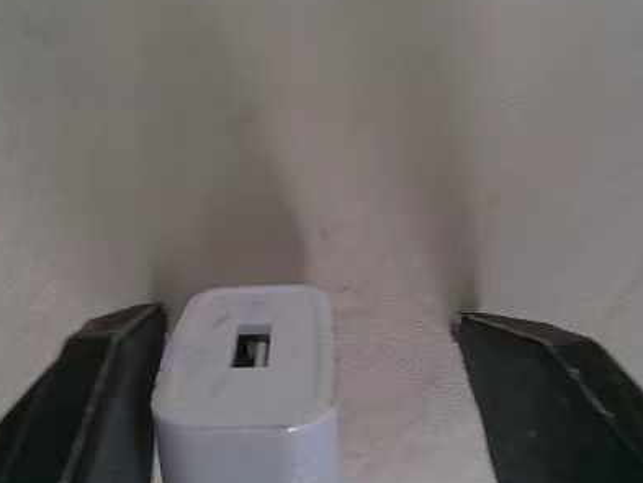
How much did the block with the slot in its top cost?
The photo can't tell me what it cost.

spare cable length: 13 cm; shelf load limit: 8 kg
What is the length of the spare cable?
The spare cable is 13 cm long.

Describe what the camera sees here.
A white, block-shaped object with rounded corners and a small rectangular port on top is near the bottom of the view, close to the left gripper finger. Two dark gripper fingers reach in from the lower left and lower right. Behind them is a plain, pale, lightly textured surface with soft shadows and a few faint marks.

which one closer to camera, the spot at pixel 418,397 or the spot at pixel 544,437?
spot at pixel 544,437

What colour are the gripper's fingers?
Black or very dark grey

